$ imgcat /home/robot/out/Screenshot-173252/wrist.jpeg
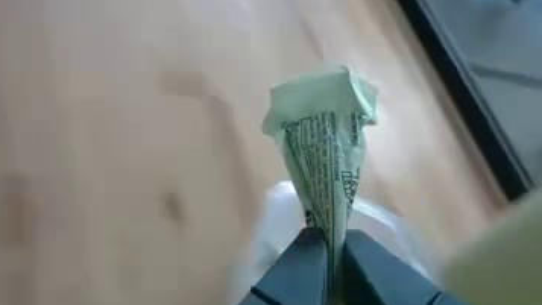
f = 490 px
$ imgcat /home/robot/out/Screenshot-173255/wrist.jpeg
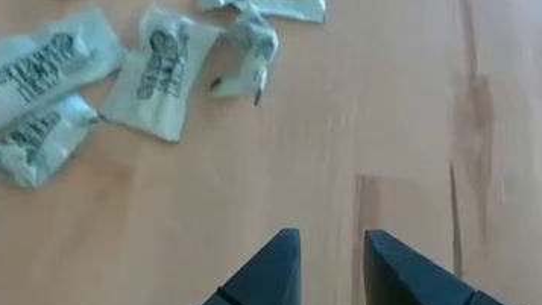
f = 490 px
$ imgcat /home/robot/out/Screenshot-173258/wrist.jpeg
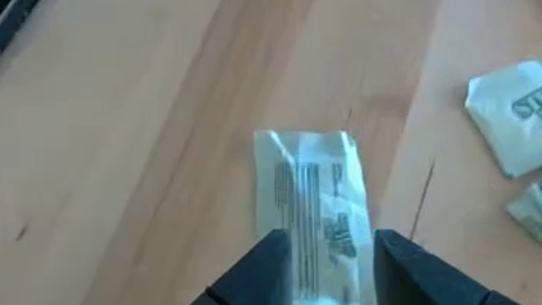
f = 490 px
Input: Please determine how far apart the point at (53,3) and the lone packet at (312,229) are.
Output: 12.7 centimetres
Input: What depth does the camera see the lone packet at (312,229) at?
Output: 13.9 centimetres
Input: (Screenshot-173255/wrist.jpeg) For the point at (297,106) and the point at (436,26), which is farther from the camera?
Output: the point at (436,26)
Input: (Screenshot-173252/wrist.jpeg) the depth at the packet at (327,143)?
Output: 10.5 centimetres
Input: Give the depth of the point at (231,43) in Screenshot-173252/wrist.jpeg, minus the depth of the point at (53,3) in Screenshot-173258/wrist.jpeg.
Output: 13.6 centimetres
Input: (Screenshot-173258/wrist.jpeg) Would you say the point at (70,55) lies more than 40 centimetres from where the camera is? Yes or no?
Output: no
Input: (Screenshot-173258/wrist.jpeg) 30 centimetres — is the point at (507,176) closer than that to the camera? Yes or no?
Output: yes
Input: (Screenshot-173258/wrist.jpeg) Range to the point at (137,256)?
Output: 14.3 centimetres
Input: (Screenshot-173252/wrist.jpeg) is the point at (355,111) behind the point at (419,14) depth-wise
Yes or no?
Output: no
